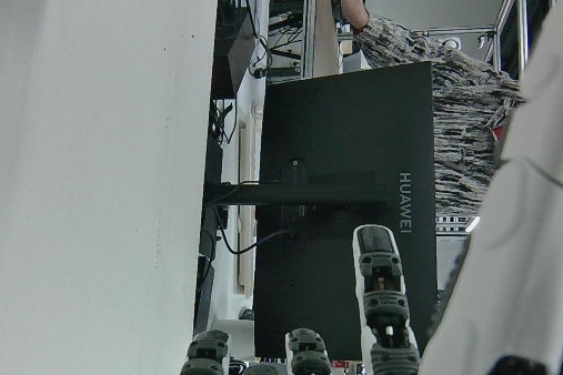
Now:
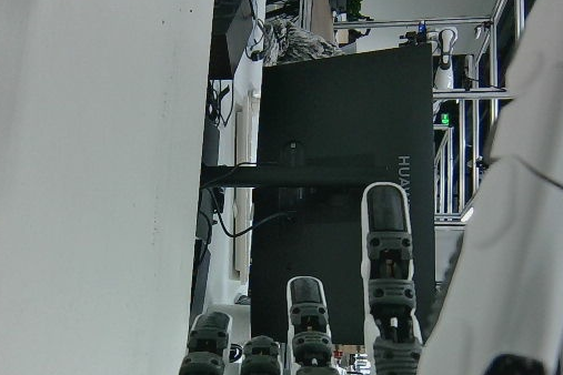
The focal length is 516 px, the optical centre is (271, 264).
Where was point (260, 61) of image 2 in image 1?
[263, 79]
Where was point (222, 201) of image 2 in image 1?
[226, 218]
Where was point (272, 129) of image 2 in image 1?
[274, 146]
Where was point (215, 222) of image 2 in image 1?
[219, 238]
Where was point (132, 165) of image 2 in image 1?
[135, 192]
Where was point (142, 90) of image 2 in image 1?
[144, 117]
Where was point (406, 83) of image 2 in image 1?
[407, 101]
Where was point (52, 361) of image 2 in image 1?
out of view
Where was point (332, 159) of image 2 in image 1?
[334, 176]
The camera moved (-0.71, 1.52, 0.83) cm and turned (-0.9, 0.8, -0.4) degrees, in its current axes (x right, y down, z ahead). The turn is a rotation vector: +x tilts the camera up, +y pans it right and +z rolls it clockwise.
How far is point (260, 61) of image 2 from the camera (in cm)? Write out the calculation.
Same point in image 1: (263, 79)
Lens distortion: small
Corrected for the turn = (263, 79) rotated by (0.9, -0.8, 0.4) degrees = (257, 70)
Disparity in y = 70 - 61 = 9 px, too small to triangulate
Depth by eye: about 134.7 cm
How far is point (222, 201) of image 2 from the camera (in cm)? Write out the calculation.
Same point in image 1: (226, 218)
Lens distortion: small
Corrected for the turn = (226, 218) rotated by (0.9, -0.8, 0.4) degrees = (219, 209)
Disparity in y = 209 - 201 = 8 px, too small to triangulate
Depth by eye: about 102.9 cm
